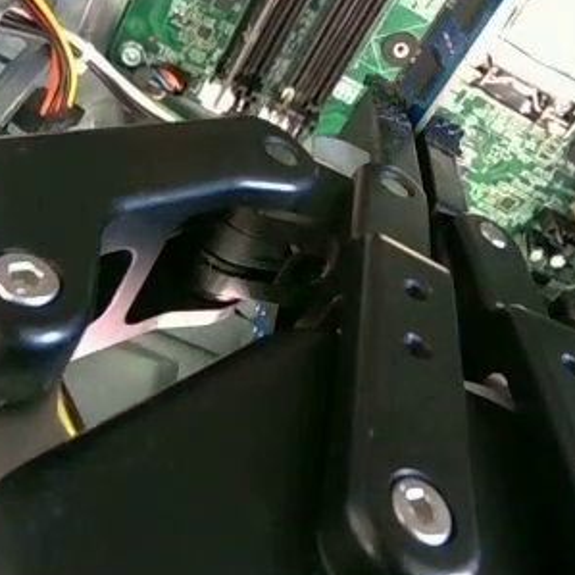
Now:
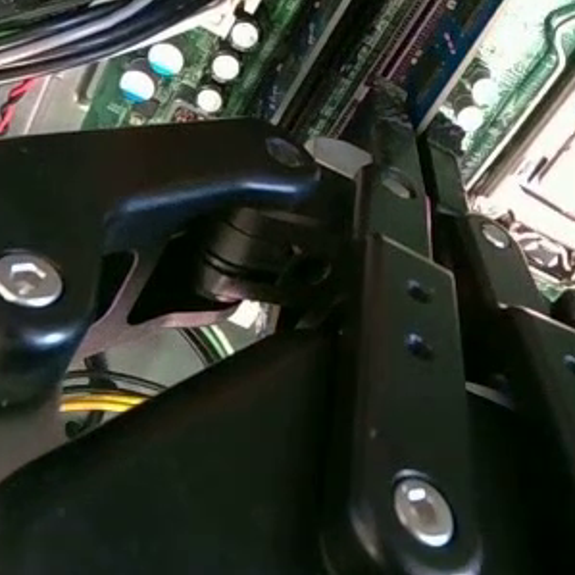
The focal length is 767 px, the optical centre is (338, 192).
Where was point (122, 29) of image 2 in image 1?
out of view
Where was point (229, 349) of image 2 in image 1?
hidden
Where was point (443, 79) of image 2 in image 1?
out of view
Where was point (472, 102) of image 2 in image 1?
out of view
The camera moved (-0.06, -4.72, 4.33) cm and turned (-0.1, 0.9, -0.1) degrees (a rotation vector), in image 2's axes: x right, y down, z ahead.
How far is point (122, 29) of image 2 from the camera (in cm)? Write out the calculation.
Match in image 1: out of view, so can't triangulate
Depth ≈ 12.0 cm
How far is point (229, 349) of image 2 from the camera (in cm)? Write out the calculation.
Match in image 1: hidden, so can't triangulate
Depth ≈ 21.6 cm
